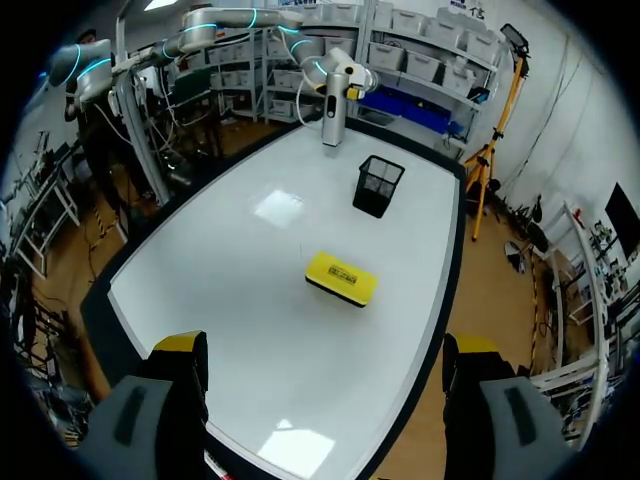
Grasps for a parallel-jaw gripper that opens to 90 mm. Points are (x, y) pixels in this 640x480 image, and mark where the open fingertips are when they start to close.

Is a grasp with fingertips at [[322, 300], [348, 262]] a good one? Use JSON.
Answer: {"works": true}

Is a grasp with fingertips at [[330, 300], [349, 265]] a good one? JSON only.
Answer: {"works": true}

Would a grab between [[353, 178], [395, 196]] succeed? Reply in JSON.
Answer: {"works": true}

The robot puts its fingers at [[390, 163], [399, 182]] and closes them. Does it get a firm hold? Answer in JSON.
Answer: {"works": false, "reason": "finger_hits_object"}

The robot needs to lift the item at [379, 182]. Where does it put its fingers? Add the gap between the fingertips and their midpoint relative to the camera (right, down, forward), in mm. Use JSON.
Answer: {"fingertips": [[357, 174], [399, 189]], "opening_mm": 90, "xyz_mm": [107, -129, 404]}

